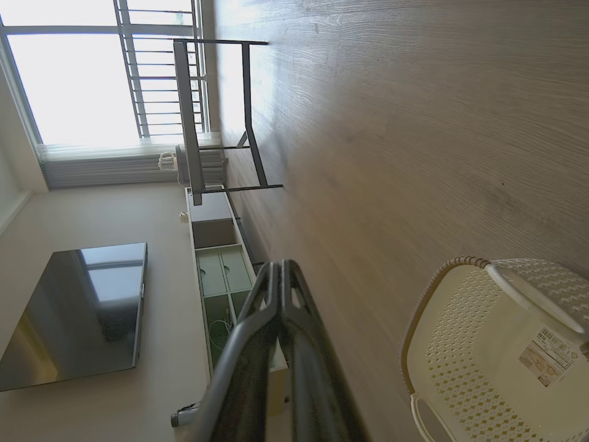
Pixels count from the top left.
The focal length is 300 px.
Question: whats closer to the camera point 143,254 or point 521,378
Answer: Point 521,378.

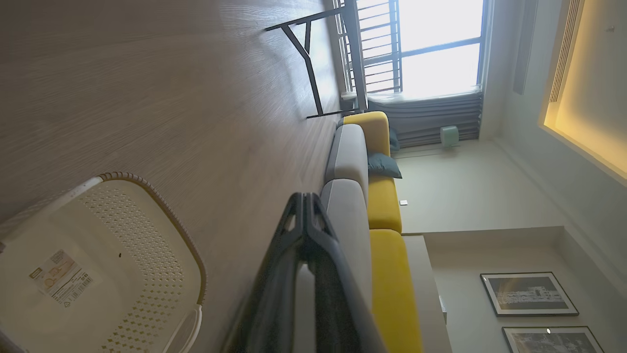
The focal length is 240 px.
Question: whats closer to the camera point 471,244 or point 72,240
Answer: Point 72,240.

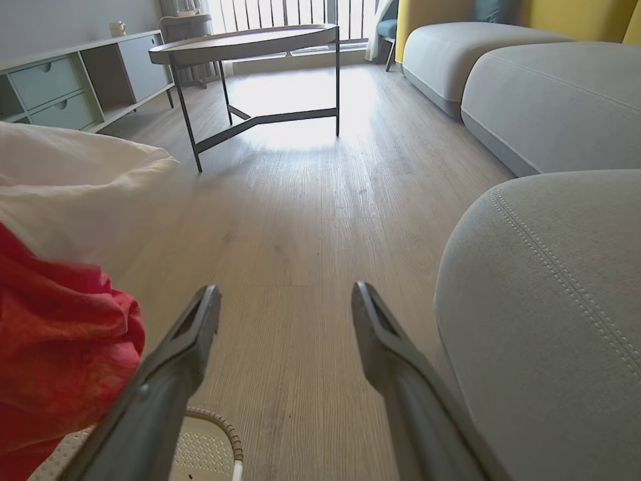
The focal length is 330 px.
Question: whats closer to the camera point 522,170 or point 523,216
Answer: Point 523,216.

